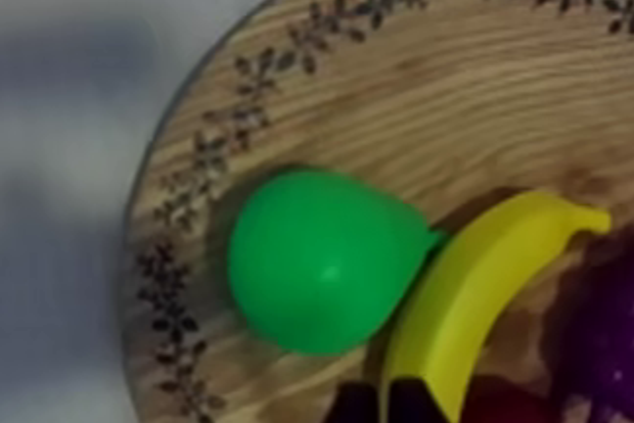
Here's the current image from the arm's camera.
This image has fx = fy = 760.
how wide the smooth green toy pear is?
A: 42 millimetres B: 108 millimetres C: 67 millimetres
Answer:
C
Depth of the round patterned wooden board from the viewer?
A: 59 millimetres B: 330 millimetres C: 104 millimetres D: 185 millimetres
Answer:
B
